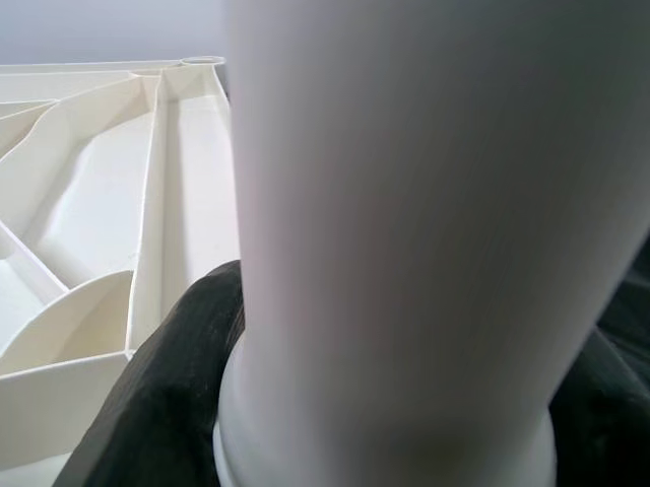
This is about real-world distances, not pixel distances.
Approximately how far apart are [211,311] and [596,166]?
0.057 m

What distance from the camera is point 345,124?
0.161ft

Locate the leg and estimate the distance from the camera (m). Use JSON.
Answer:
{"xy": [426, 223], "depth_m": 0.051}

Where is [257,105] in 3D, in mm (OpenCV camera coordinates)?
(-9, -18, 55)

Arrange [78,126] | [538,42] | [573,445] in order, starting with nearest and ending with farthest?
[538,42] → [573,445] → [78,126]

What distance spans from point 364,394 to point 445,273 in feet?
0.077

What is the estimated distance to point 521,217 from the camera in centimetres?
5.0

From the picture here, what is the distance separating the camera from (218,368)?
2.40 inches

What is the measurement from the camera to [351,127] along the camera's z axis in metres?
0.049

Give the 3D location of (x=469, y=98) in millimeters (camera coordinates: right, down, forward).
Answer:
(16, -15, 45)

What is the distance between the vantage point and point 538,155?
4.7 cm

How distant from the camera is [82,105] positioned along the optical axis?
0.340m

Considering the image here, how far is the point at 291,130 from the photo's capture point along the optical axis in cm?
5.3

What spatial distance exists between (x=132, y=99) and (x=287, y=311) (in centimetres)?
36.4

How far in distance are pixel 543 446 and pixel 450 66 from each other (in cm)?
6.0

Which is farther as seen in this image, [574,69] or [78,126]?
[78,126]

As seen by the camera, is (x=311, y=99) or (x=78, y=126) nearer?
(x=311, y=99)

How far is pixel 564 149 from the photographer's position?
0.046 metres
